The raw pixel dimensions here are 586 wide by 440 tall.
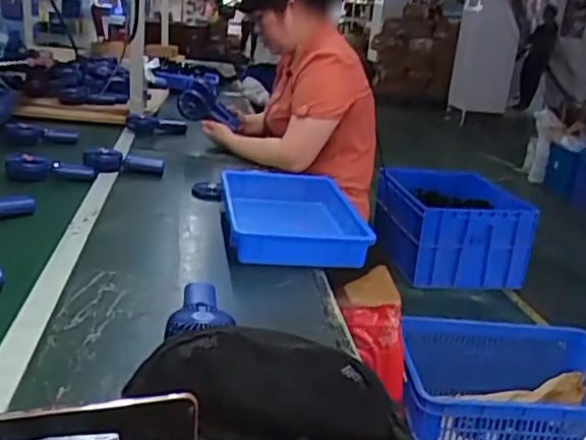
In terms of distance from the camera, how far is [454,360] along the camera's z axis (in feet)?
6.089

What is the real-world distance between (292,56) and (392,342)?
0.783 metres

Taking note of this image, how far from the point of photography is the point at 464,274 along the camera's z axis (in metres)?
2.567

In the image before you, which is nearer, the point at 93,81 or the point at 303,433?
the point at 303,433

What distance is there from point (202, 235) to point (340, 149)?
24.01 inches

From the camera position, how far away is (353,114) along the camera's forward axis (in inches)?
62.83

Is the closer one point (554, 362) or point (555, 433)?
point (555, 433)

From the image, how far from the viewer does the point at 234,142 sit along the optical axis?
169.7 cm

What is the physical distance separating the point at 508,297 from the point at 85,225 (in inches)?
81.21

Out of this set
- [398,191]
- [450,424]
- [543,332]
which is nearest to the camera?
[450,424]

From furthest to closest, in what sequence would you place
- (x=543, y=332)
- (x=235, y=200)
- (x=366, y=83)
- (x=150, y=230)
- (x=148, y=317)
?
(x=543, y=332) > (x=366, y=83) > (x=235, y=200) > (x=150, y=230) > (x=148, y=317)

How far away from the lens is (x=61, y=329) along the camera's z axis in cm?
76.1

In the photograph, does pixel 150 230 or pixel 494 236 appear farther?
pixel 494 236

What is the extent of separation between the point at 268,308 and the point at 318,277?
0.401 ft

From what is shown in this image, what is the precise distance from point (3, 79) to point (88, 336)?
1672mm

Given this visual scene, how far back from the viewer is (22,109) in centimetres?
187.3

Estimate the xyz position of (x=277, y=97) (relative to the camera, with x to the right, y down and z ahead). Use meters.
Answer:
(-0.042, -0.327, 1.675)

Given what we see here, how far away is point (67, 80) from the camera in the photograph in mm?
2055

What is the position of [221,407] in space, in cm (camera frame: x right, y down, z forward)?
(-7.0, 18.3, 61.2)

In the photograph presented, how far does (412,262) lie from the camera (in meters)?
2.671

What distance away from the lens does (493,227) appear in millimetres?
2542

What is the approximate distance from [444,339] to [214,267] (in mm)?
1048

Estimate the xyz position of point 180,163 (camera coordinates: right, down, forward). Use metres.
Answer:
(-0.274, -0.137, 1.527)
